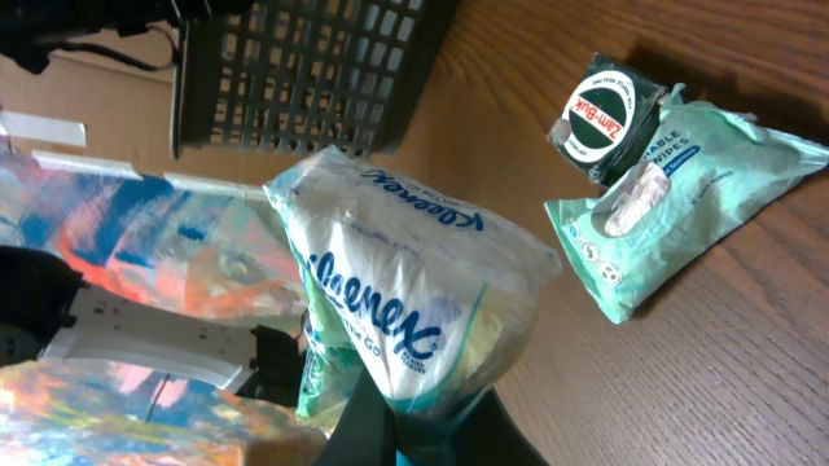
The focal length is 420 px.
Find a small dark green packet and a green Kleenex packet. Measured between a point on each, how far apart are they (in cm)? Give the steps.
Small dark green packet: at (602, 131), depth ≈ 24.9 cm
Green Kleenex packet: at (720, 163), depth ≈ 17.9 cm
Gap across the image ≈ 3.6 cm
Depth gap = 24.9 − 17.9 = 7.0 cm
Total distance = √(gap across the image² + depth gap²) = √(3.6² + 7.0²) = 7.9 cm
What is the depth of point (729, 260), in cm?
20.0
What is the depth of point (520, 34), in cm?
37.4
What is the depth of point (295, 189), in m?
0.097
